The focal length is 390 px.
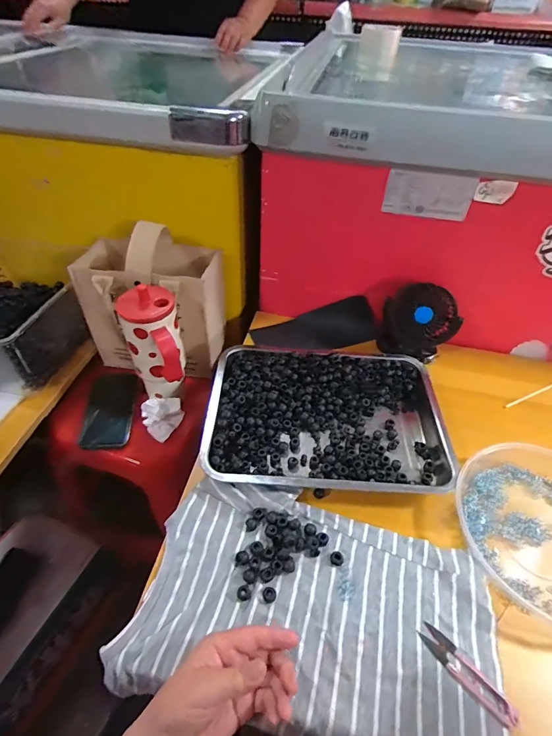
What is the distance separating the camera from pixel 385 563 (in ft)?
1.532

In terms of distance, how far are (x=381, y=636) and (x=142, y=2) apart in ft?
5.500

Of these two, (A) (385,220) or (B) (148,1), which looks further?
(B) (148,1)

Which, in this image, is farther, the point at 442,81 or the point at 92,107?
the point at 92,107

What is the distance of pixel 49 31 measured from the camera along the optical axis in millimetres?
1096

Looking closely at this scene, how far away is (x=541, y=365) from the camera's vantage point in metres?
0.744

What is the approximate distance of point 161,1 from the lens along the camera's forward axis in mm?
1160

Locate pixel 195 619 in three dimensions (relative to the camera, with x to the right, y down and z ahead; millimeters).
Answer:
(-86, 269, 416)

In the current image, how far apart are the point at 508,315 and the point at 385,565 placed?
486 mm

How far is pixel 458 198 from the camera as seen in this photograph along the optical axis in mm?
575

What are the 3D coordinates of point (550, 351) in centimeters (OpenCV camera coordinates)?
(51.4, -3.1, 72.9)

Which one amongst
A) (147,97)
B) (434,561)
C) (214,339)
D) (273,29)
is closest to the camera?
(434,561)

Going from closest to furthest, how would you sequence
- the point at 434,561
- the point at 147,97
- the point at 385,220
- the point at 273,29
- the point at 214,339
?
the point at 434,561
the point at 385,220
the point at 214,339
the point at 147,97
the point at 273,29

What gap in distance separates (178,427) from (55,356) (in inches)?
10.46

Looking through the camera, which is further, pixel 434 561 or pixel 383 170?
pixel 383 170

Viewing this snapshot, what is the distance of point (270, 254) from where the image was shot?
2.335 ft

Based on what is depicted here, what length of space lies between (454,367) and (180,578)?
0.572 meters

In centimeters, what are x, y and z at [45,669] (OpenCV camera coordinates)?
(-43.4, 57.0, 73.5)

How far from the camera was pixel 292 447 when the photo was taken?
568 millimetres

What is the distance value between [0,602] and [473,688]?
2.567 ft

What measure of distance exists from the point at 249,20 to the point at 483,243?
1025 millimetres

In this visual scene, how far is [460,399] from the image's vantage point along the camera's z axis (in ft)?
2.107

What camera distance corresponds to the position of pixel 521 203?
0.560m
